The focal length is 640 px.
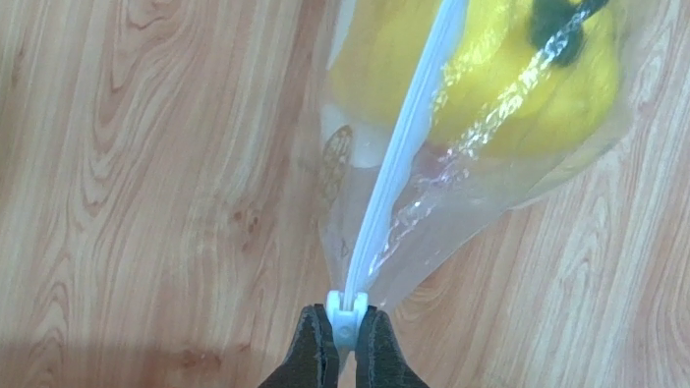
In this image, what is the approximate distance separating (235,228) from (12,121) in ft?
0.528

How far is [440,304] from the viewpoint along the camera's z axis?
1.176 ft

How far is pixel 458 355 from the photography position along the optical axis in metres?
0.356

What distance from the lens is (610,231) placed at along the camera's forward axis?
1.132 feet

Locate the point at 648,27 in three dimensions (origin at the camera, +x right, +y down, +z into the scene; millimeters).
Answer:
(163, -89, 347)

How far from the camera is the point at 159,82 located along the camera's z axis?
1.286ft

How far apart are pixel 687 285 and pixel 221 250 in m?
0.263

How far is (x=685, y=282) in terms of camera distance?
0.338 m

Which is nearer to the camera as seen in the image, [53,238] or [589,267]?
[589,267]

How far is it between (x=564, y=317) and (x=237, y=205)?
198 millimetres

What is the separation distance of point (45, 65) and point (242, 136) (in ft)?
0.444

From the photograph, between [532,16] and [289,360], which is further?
[532,16]

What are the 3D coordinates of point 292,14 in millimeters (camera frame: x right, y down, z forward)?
(-30, -103, 380)

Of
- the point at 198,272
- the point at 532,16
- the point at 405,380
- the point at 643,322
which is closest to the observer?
the point at 405,380

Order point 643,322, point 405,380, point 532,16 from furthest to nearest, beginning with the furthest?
point 643,322 → point 532,16 → point 405,380

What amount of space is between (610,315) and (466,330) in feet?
0.259

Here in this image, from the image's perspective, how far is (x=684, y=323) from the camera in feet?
1.105

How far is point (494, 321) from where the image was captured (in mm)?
353

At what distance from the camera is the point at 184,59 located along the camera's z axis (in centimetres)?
39.0

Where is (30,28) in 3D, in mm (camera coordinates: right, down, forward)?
(-195, -102, 408)

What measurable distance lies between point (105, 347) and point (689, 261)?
344 millimetres

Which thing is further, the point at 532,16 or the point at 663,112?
the point at 663,112

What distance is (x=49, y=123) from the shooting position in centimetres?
40.3
